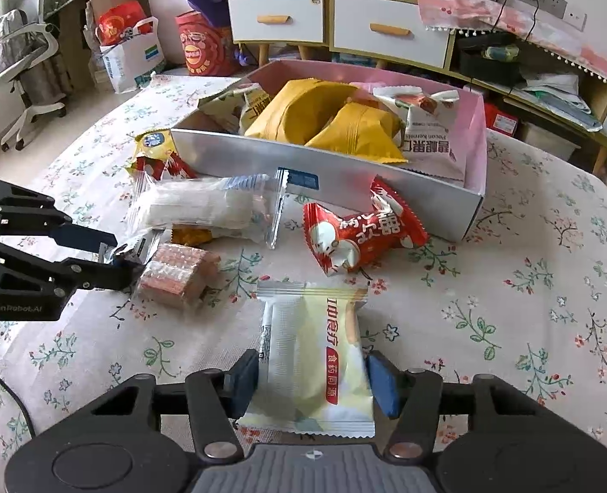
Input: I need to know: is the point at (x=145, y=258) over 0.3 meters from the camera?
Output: no
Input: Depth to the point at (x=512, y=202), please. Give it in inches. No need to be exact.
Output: 9 inches
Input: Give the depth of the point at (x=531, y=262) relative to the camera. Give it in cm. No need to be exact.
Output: 20 centimeters
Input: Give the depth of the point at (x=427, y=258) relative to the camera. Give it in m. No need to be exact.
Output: 0.20 meters
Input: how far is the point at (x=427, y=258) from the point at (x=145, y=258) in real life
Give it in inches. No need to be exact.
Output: 8 inches
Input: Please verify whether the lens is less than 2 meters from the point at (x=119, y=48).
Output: yes
